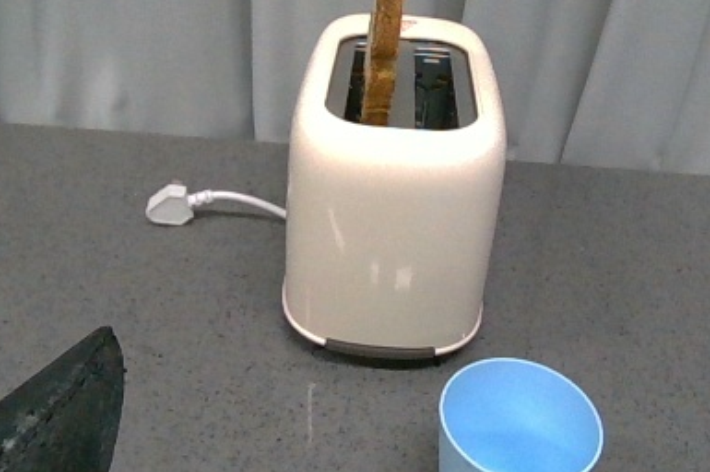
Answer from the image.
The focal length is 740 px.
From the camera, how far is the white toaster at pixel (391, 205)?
416 mm
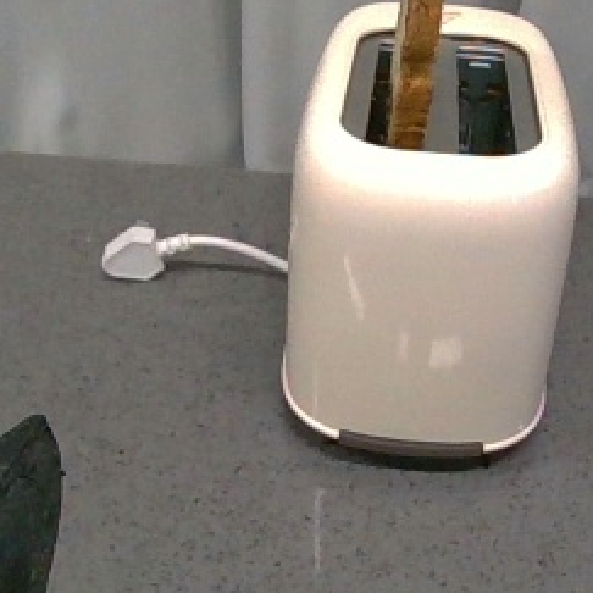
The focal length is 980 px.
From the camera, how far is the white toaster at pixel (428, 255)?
414 mm
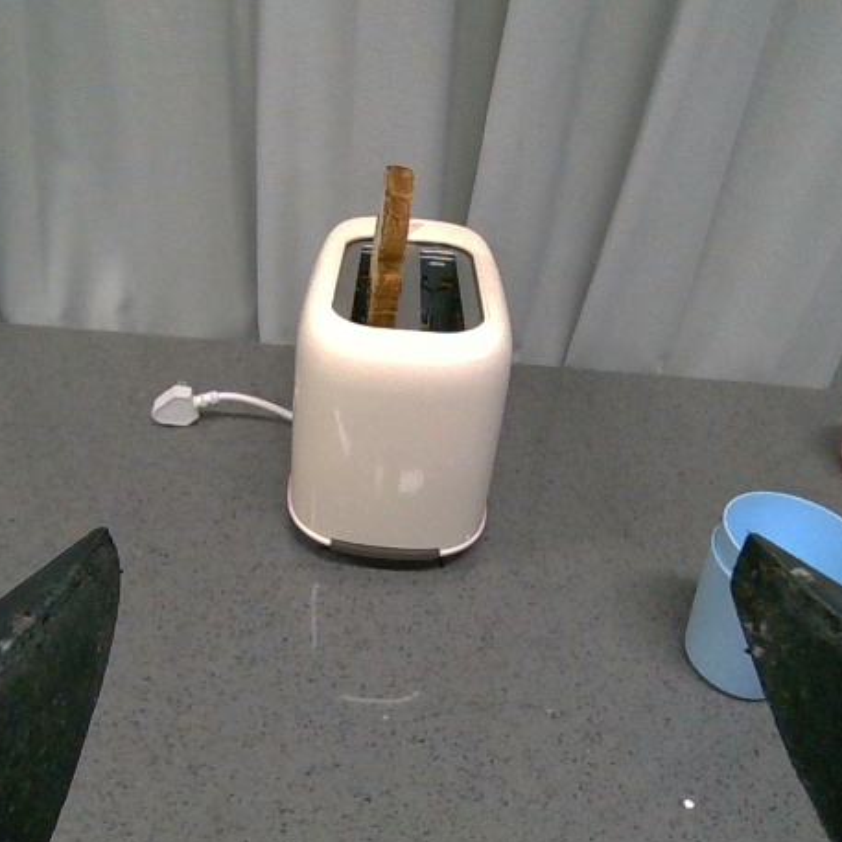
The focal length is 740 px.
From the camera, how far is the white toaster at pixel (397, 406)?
414 mm
